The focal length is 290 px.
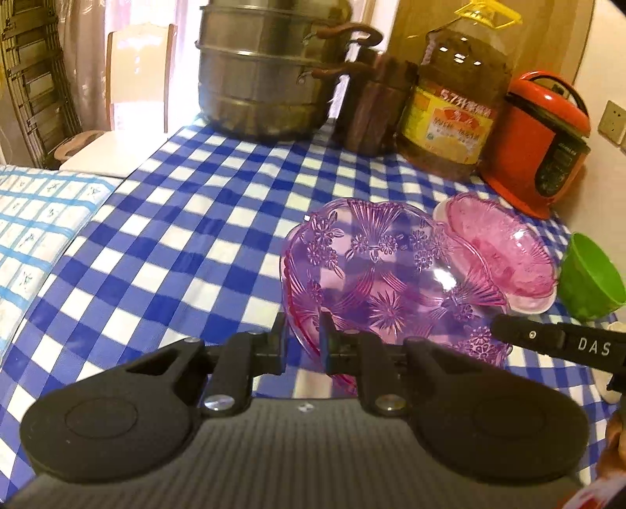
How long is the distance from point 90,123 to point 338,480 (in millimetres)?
2227

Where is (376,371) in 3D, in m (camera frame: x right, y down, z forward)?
(0.020, 0.035, 0.074)

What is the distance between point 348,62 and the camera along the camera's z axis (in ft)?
1.142

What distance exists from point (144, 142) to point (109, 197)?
1.005m

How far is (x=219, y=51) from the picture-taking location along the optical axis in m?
0.355

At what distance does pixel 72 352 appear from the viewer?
170mm

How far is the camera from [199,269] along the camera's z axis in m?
0.261

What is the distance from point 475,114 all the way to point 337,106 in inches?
11.04

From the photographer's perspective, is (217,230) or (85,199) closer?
(217,230)

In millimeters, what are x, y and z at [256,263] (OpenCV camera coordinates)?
(-47, 16, 280)

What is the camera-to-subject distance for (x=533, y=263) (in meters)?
0.311

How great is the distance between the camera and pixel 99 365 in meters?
0.171

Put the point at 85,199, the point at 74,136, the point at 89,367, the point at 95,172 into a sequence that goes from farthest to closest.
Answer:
1. the point at 74,136
2. the point at 95,172
3. the point at 85,199
4. the point at 89,367

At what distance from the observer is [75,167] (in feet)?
2.852

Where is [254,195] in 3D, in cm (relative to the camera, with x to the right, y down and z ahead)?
(-6.2, -6.5, 35.7)

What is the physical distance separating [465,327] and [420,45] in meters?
0.556

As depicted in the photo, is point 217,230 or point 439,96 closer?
point 217,230

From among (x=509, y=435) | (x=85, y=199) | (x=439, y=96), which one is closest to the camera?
(x=509, y=435)

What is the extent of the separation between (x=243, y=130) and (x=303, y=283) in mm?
355

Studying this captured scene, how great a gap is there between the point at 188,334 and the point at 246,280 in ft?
0.246

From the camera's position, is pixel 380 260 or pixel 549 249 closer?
pixel 380 260

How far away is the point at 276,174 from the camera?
0.400 meters

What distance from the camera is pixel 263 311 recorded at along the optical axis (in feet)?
0.802
